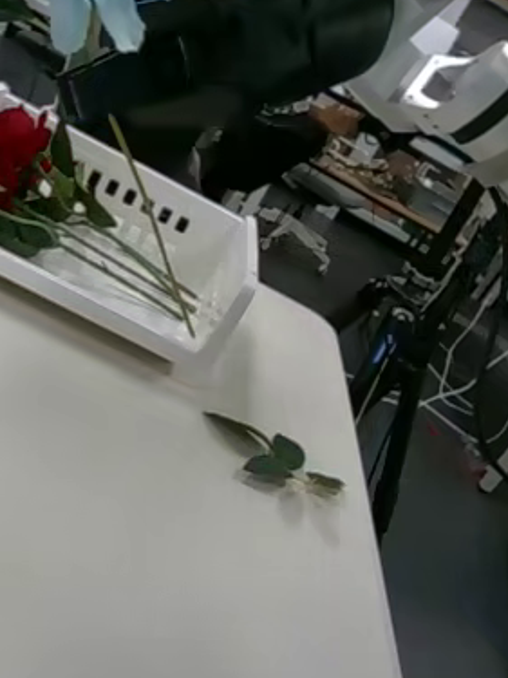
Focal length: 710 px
From the lens, the spot at [190, 583] is about 49 cm away.
From the lens, the spot at [395, 536] is about 222 cm away.
Checking the spot at [445, 429] against the spot at [284, 590], the farther from the camera turns out to be the spot at [445, 429].
Measured in 3D, the distance from the spot at [395, 536] to the spot at [190, 583] is 184 cm.
The image puts the spot at [84, 270] at a depth of 79 cm.
The vector from the spot at [62, 143] to the spot at [413, 528] has a length of 189 cm.
The 3D distance between the spot at [284, 590] and the spot at [445, 429] comes to 271 cm.
